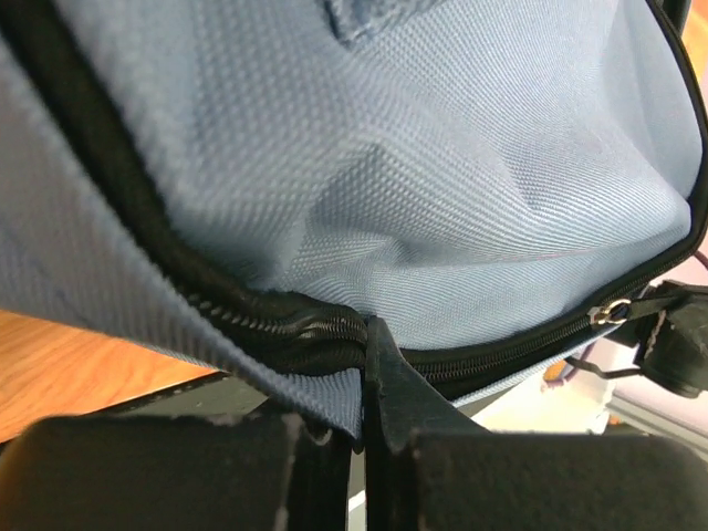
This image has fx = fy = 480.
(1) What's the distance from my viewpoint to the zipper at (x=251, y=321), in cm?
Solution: 8.4 centimetres
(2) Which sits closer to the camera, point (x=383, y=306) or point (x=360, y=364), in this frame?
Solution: point (x=360, y=364)
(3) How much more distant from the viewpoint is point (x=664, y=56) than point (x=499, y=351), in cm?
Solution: 3.6 centimetres
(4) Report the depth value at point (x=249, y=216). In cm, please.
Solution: 7.4 centimetres
